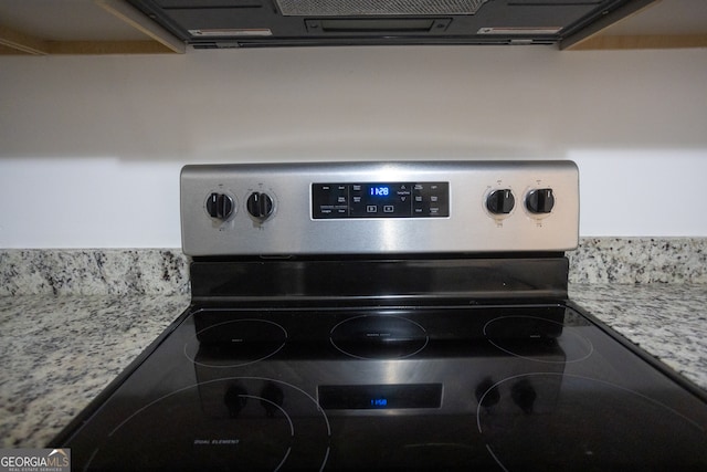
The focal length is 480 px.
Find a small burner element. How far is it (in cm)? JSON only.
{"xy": [379, 337], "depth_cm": 79.2}
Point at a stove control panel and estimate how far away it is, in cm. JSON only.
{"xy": [379, 207], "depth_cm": 86.8}
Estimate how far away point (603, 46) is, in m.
0.892
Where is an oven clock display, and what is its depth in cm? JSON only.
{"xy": [380, 200], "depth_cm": 86.7}
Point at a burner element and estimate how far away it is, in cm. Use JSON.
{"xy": [538, 339], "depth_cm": 78.6}
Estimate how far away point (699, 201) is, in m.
0.955
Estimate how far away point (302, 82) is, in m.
0.925
